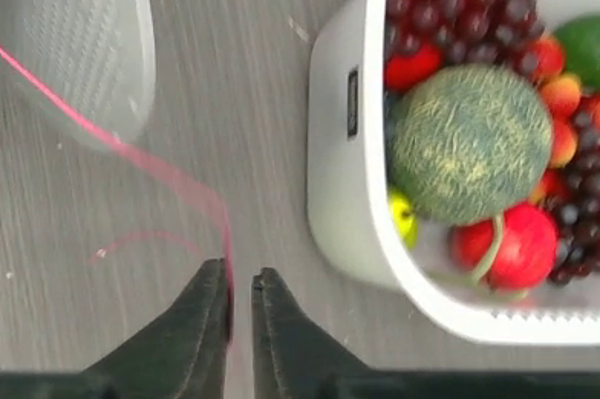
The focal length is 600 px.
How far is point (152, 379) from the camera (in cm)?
7.7
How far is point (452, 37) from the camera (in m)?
0.423
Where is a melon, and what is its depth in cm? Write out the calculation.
Pixel: (469, 147)
Opposite edges: (402, 188), (538, 98)
Size in the image = √((538 - 402)² + (188 - 98)²) = 163 px
Physical size ≈ 11.3 cm
Distance = focal length × physical size / size in the image = 600 × 11.3 / 163 = 41.6 cm
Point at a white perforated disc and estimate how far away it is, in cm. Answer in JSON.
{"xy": [71, 14], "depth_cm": 15.5}
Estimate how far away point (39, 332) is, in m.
0.404
